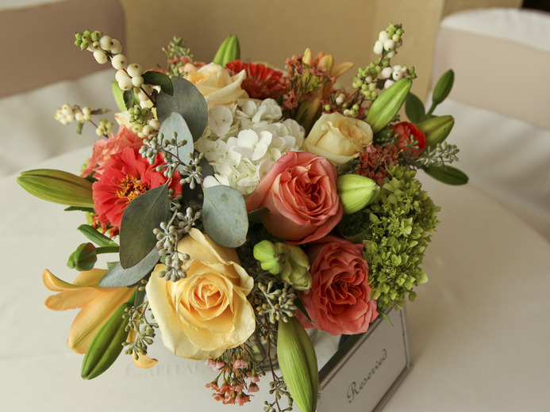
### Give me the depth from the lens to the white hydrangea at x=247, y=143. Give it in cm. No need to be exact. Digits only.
49

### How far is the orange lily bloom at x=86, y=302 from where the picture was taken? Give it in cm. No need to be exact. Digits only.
51

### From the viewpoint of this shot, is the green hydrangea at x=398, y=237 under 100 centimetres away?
yes

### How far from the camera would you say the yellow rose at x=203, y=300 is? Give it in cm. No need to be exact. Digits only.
46

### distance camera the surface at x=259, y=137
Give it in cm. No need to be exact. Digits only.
50

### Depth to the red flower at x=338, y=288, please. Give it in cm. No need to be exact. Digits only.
51

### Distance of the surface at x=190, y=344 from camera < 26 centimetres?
no

